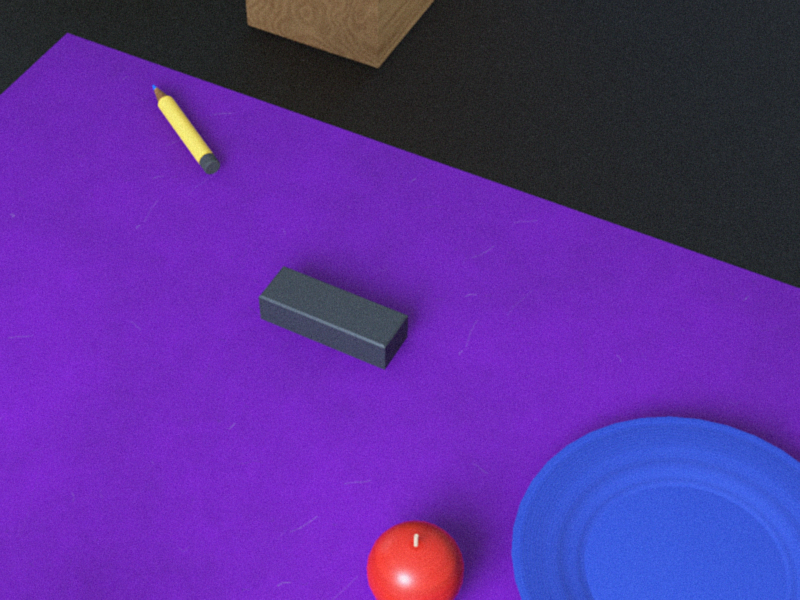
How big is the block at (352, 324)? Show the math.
Actual size: about 10.8 cm
Endpoints: (265, 290), (401, 344)
Size in the image = sqrt((401 - 265)^2 + (344 - 290)^2) = 146 px
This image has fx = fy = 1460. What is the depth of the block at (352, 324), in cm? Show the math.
Depth = focal length * actual size / size in the image = 1460 * 10.8 / 146 = 108.0 cm
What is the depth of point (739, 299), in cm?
110.4
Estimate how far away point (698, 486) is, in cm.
98.3
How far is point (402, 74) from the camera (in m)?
2.48
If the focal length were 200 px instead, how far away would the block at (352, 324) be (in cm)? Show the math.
Depth = focal length * actual size / size in the image = 200 * 10.8 / 146 = 14.8 cm
